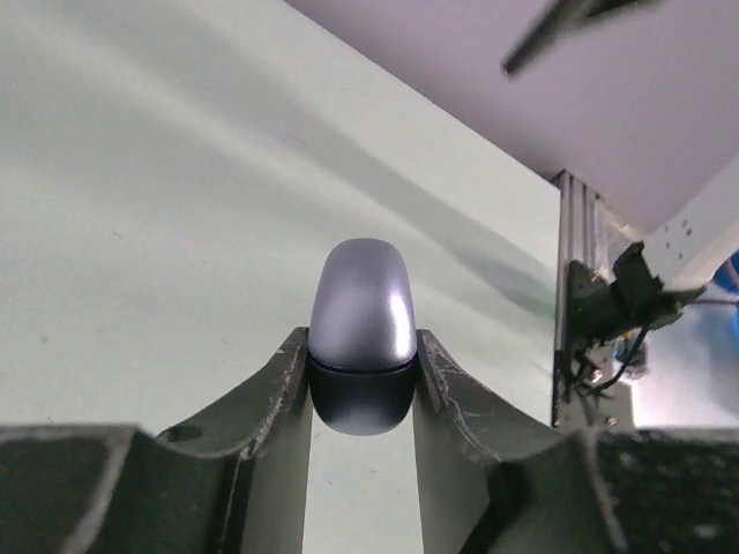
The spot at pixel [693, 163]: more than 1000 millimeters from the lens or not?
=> No
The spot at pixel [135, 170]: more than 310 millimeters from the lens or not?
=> Yes
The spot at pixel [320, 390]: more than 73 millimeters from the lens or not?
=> Yes
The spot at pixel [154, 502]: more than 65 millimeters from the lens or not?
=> No
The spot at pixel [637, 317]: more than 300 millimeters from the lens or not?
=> Yes
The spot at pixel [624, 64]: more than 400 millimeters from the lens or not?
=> Yes
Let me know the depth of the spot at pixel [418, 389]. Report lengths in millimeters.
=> 128 millimeters
